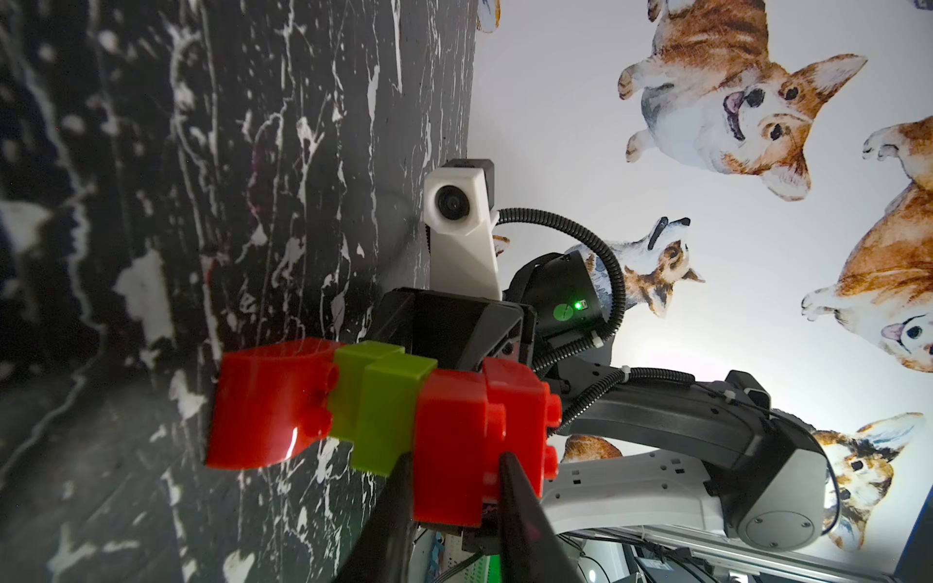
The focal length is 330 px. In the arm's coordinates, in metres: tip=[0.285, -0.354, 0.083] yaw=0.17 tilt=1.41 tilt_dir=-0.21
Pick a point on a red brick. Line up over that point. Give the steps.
Red brick: at (455, 434)
Spot straight below the gripper: (287, 436)
Offset right in the picture ≈ 0.005 m
Offset up in the picture ≈ 0.013 m
Picture right, in the arm's axes = (cos(yaw), sin(yaw)) = (cos(0.17), sin(0.17)) = (0.986, 0.169)
Picture up, in the arm's axes = (-sin(yaw), cos(yaw)) = (-0.169, 0.986)
Move = offset right * picture right + offset up * picture up = 0.005 * (0.986, 0.169) + 0.013 * (-0.169, 0.986) = (0.003, 0.014) m
Goal = tip + move = (0.285, -0.354) + (0.003, 0.014) = (0.288, -0.340) m
Distance to move = sqrt(0.003^2 + 0.014^2) = 0.014 m
Lined up before moving (within 0.02 m)? 0.014 < 0.02, so yes
